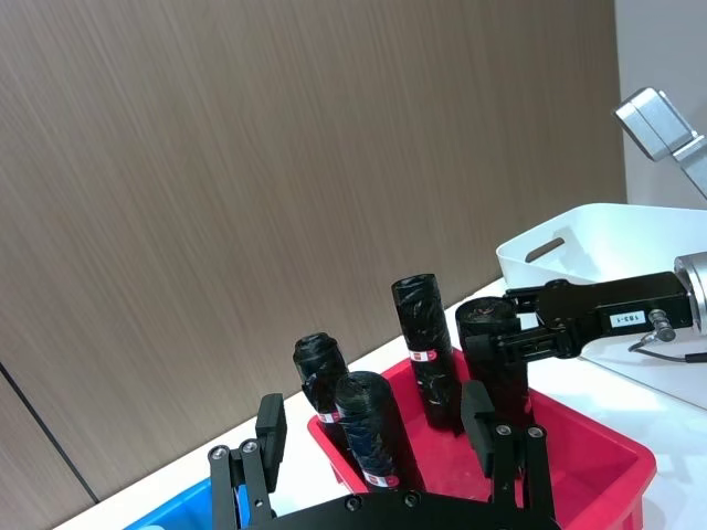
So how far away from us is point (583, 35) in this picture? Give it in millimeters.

727

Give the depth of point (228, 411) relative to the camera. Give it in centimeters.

56.8

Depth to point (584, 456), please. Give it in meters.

0.340

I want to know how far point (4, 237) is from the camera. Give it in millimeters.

432

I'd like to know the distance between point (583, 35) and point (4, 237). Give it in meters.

0.871

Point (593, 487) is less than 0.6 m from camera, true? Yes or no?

yes

